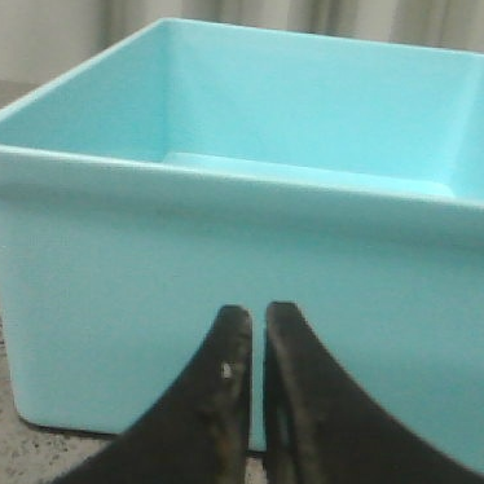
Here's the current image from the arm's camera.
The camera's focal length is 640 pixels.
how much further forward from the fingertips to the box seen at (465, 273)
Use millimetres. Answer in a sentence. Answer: In the gripper's forward direction, the gap from the tips to the box seen at (465, 273) measures 63 mm.
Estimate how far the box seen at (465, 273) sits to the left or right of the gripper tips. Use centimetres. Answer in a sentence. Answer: Relative to the jaws, the side-to-side position of the box seen at (465, 273) is 6.0 cm to the right.
